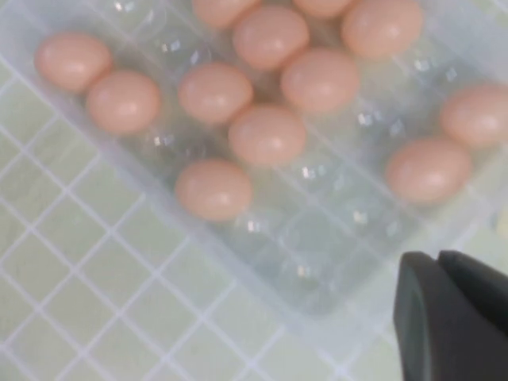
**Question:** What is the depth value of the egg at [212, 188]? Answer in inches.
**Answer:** I'd say 12.6 inches.

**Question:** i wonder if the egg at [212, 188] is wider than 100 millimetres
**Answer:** No

